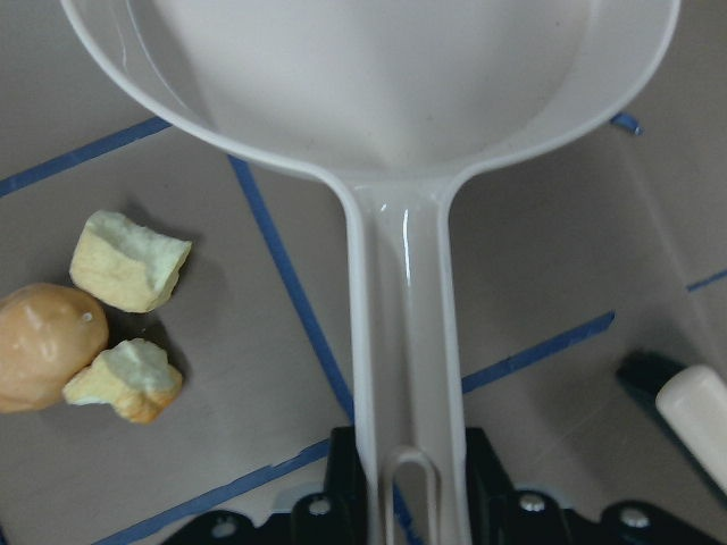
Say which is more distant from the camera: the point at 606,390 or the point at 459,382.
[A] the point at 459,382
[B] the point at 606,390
B
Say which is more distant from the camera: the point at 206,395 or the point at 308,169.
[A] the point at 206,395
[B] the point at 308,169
A
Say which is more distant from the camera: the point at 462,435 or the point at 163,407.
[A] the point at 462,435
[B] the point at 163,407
B
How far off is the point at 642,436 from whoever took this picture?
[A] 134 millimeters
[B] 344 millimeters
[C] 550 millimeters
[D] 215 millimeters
B
